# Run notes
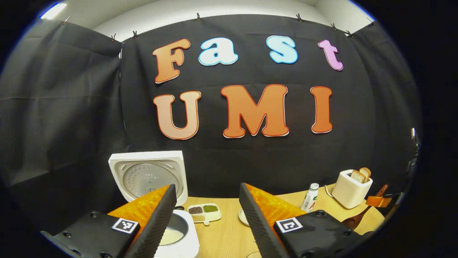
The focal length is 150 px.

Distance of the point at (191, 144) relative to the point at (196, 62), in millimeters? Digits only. 566
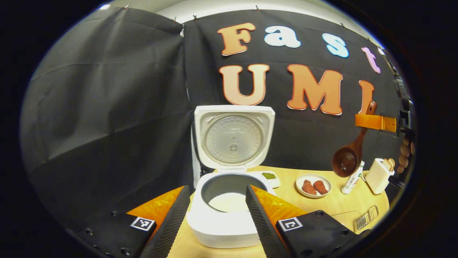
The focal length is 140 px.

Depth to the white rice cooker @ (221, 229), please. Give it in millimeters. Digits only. 183
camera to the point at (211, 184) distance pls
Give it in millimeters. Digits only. 406
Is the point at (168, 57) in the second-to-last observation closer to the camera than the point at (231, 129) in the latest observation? no
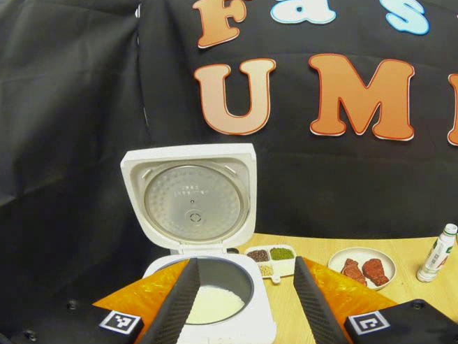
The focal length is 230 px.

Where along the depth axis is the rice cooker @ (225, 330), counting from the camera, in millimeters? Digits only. 235
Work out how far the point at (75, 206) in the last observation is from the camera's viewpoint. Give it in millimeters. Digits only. 622
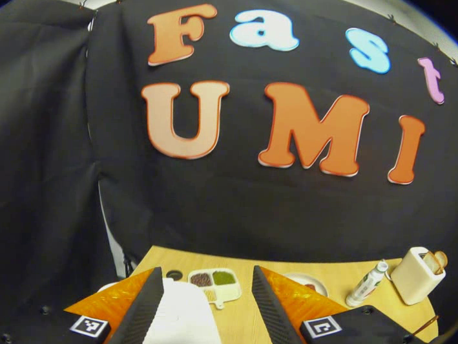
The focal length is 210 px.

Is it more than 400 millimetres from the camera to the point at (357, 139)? yes
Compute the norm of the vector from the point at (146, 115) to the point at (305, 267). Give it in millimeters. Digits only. 880
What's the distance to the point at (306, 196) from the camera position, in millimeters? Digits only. 676
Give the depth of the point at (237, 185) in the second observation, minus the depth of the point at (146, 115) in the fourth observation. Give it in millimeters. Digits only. -294
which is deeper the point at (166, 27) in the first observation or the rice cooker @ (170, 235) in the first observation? point at (166, 27) in the first observation
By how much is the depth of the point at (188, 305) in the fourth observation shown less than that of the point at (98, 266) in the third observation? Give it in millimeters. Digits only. 347
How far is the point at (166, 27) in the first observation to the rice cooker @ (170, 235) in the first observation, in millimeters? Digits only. 1421
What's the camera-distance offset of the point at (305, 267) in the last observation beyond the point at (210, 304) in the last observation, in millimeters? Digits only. 190
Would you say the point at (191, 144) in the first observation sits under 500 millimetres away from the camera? no
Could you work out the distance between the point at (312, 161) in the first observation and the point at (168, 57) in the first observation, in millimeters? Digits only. 1159
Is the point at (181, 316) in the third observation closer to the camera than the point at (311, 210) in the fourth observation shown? yes
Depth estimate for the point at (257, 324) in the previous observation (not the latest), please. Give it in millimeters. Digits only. 242
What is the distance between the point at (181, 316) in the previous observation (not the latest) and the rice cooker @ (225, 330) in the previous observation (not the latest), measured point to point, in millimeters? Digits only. 206
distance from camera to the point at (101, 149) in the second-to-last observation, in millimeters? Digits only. 747
